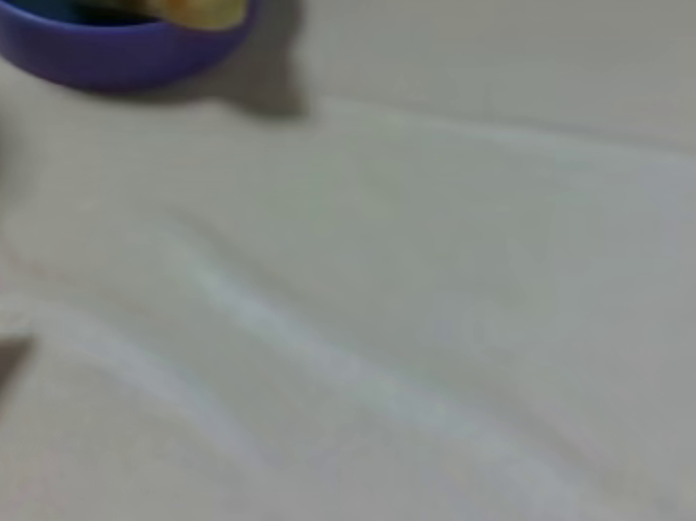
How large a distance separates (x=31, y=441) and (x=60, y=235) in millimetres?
91

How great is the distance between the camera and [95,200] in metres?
0.479

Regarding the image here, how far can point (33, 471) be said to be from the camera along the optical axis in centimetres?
40.4

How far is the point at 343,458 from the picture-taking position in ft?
1.372

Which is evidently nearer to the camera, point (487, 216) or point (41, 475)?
point (41, 475)

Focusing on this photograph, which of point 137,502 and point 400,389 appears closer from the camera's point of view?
point 137,502

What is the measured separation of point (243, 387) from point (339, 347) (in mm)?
40

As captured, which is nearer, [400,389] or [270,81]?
[400,389]

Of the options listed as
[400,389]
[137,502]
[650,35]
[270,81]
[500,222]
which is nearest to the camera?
[137,502]

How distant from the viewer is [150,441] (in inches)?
16.34

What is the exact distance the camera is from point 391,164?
0.507m

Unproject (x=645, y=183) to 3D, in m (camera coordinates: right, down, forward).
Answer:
(0.129, -0.034, 0.514)

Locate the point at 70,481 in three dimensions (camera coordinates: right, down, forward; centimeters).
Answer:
(-9.5, 7.5, 40.3)

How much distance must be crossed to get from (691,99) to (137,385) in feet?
0.957

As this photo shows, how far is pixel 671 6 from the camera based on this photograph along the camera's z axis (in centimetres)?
59.0

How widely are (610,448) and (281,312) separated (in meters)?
0.131

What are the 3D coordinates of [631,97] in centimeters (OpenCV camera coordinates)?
(13.2, -7.6, 54.6)

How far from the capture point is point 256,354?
1.447 ft

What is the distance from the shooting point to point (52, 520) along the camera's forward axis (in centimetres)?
39.5

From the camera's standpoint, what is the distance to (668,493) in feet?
1.390

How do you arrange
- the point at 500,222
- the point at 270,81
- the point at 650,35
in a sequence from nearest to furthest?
the point at 500,222 → the point at 270,81 → the point at 650,35

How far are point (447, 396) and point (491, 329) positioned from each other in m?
0.037

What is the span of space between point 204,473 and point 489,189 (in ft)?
0.584
